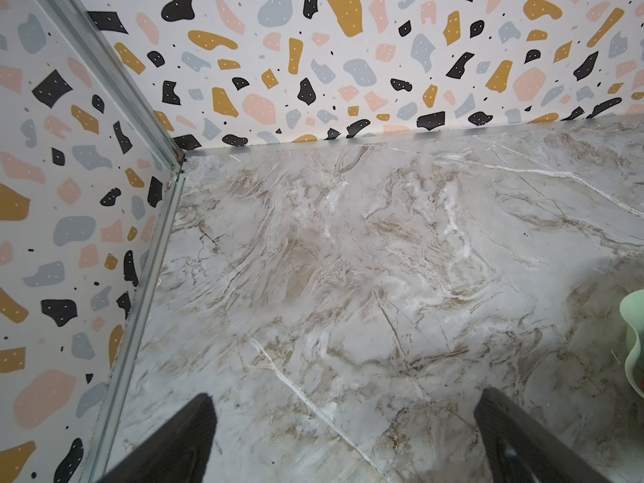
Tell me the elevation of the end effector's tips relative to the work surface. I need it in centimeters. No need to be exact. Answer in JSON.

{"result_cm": 26}

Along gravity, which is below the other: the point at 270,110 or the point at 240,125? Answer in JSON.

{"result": "point at 240,125"}

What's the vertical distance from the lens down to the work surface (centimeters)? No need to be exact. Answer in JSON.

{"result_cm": 37}

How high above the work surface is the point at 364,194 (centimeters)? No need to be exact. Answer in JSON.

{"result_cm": 0}

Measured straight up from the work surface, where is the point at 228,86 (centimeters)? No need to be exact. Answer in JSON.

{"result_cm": 10}

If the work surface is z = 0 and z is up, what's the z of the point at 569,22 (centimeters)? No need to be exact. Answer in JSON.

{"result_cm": 15}

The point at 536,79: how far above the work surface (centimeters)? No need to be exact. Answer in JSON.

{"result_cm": 6}

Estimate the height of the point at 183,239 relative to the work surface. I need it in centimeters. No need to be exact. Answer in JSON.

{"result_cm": 0}

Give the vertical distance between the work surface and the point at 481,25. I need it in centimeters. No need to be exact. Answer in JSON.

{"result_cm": 15}

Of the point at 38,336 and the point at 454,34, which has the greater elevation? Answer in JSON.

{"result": "point at 454,34"}

